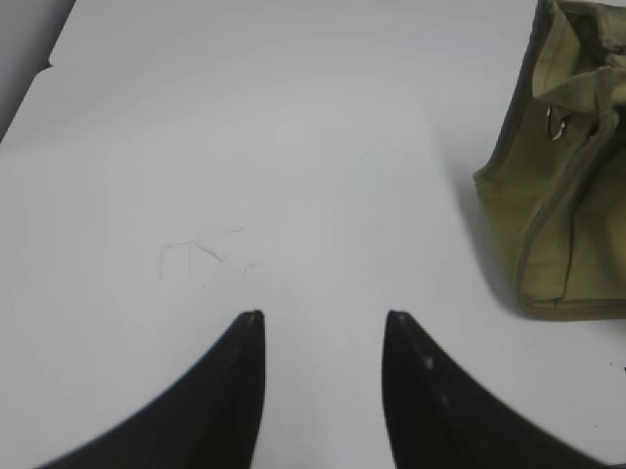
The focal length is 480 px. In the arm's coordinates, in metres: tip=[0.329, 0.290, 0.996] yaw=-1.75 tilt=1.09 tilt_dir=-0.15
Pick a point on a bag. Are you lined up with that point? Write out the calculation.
Bag: pixel (551, 186)
Where the gripper would land if lowered straight down: below the picture
Error right in the picture ~ 0.149 m
Error up in the picture ~ 0.178 m
Picture right, in the arm's axes = (cos(yaw), sin(yaw)) = (cos(-1.75), sin(-1.75)) = (-0.178, -0.984)
Picture up, in the arm's axes = (-sin(yaw), cos(yaw)) = (0.984, -0.178)
Move = error right * picture right + error up * picture up = 0.149 * (-0.178, -0.984) + 0.178 * (0.984, -0.178) = (0.149, -0.178) m
New position = tip + move = (0.329, 0.290) + (0.149, -0.178) = (0.478, 0.112) m
Distance to move = sqrt(0.149**2 + (-0.178)**2) = 0.232 m
Lined up (within 0.02 m)? 0.232 >= 0.02, so no
